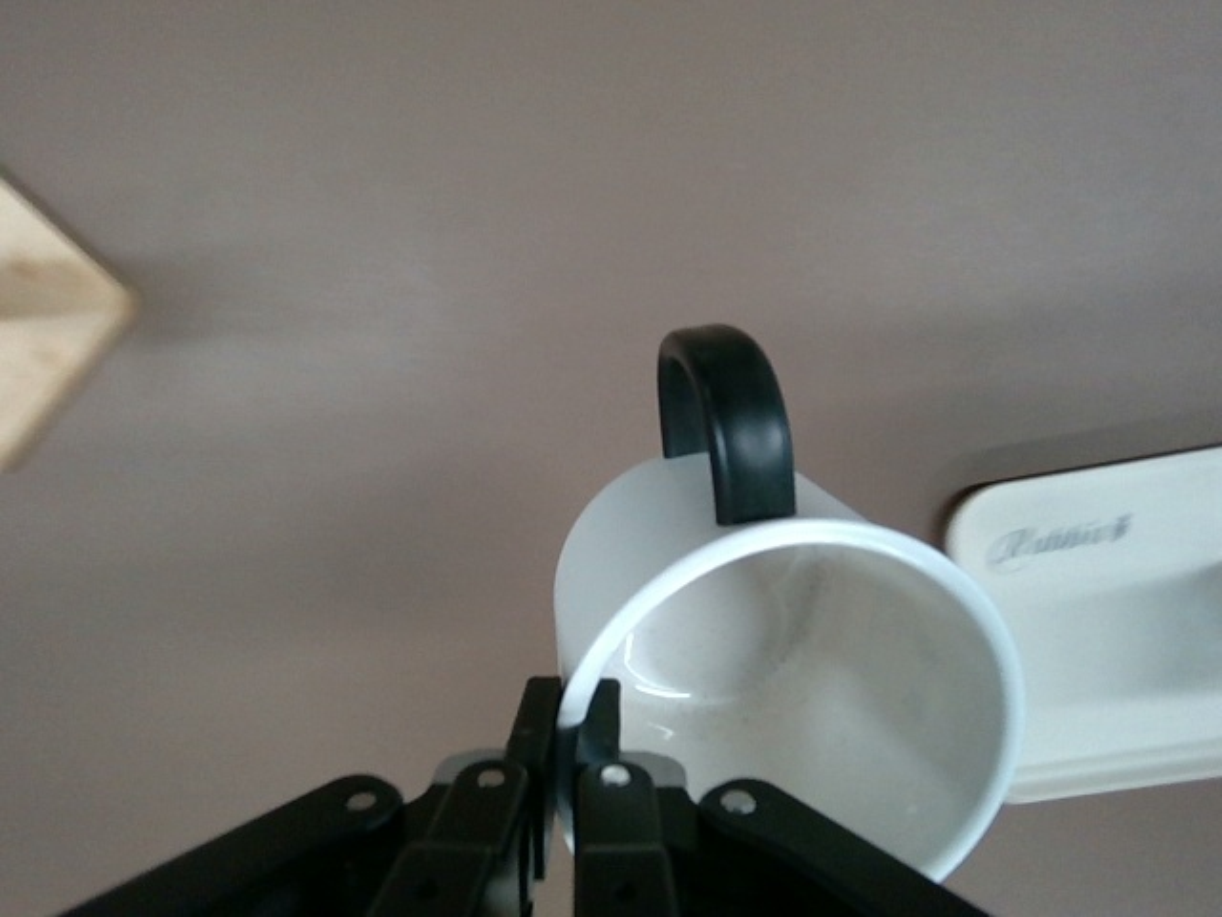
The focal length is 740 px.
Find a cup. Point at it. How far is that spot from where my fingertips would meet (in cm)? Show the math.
Where the fingertips would meet: at (570, 746), depth ≈ 16.4 cm
Cup: at (791, 644), depth ≈ 21.8 cm
Forward = object depth - fingertip depth = 21.8 - 16.4 = 5.4 cm
Right of the fingertips ≈ 6.2 cm
Down from the fingertips ≈ -1.0 cm
Distance = √(forward² + right² + down²) = √(5.4² + 6.2² + (-1.0)²) = 8.3 cm
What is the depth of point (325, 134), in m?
0.44
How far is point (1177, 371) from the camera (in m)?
0.45
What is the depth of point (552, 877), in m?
0.53
